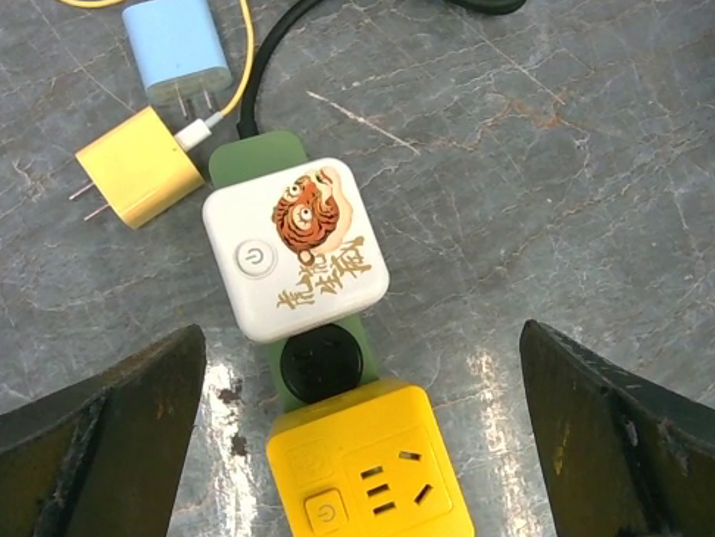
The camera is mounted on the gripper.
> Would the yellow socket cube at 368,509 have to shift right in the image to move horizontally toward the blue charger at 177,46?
no
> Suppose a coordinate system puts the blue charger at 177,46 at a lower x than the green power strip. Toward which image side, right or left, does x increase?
right
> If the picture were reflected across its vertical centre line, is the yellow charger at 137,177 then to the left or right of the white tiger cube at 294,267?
right
